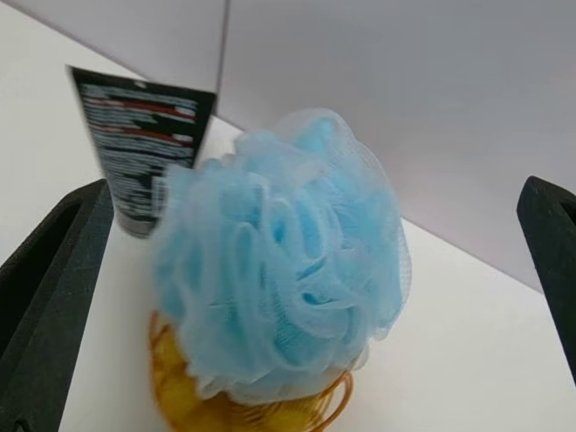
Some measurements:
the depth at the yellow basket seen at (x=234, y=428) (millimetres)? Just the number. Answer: 307
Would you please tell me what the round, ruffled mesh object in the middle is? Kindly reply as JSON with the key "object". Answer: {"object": "bath puff"}
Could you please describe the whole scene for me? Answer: A light blue mesh bath puff sits at the centre, above a yellow-orange basket-like object on a white surface. Behind it to the left stands a dark tube with printed text, with a pale wall in the background. Dark gripper fingers are visible at the left and right edges.
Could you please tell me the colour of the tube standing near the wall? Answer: The tube is black, with some white and red printing on it.
